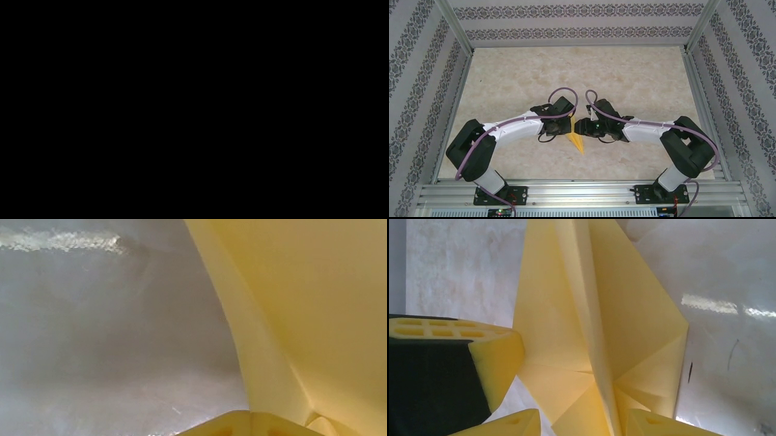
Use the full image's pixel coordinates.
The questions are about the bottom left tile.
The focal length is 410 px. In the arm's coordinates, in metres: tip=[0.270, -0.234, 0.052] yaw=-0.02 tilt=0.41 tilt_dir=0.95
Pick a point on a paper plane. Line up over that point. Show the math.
Paper plane: pixel (359, 240)
Spot straight below the gripper: (220, 374)
Gap right in the picture ≈ 0.045 m
Gap up in the picture ≈ 0.044 m
Picture right, in the arm's axes = (cos(yaw), sin(yaw)) = (cos(-0.02), sin(-0.02)) = (1.000, -0.020)
Picture up, in the arm's axes = (-sin(yaw), cos(yaw)) = (0.020, 1.000)
Move = gap right × picture right + gap up × picture up = 0.045 × (1.000, -0.020) + 0.044 × (0.020, 1.000) = (0.046, 0.043) m
Goal = tip + move = (0.270, -0.234) + (0.046, 0.043) = (0.316, -0.191) m
Distance to move = √(0.046² + 0.043²) = 0.063 m
Lined up before the move (within 0.02 m)? 0.063 ≥ 0.02, so no
